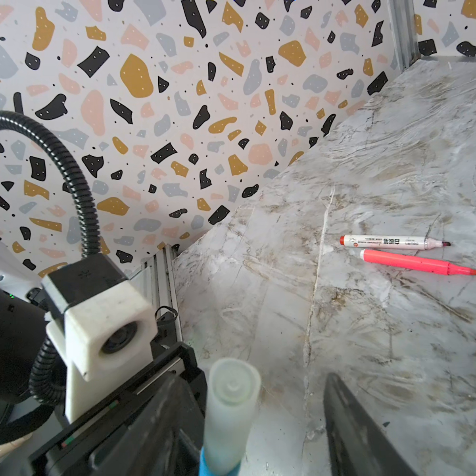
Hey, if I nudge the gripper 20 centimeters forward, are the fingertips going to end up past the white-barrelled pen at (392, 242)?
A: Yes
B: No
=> B: No
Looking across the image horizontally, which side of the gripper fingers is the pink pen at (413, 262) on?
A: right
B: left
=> A: right
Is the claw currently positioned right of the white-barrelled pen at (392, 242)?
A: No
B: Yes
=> A: No
